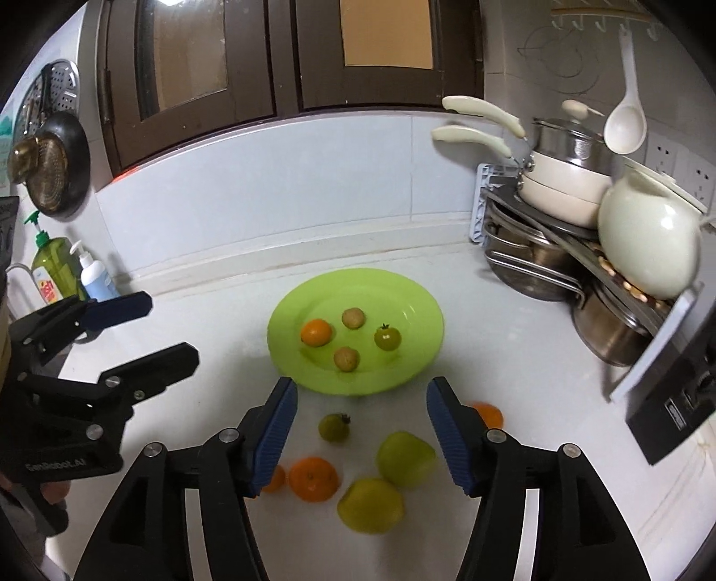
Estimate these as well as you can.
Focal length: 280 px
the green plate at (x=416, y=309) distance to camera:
36.2 cm
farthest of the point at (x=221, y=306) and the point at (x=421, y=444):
the point at (x=221, y=306)
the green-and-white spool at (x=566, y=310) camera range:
not in view
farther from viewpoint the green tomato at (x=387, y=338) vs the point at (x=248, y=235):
the point at (x=248, y=235)
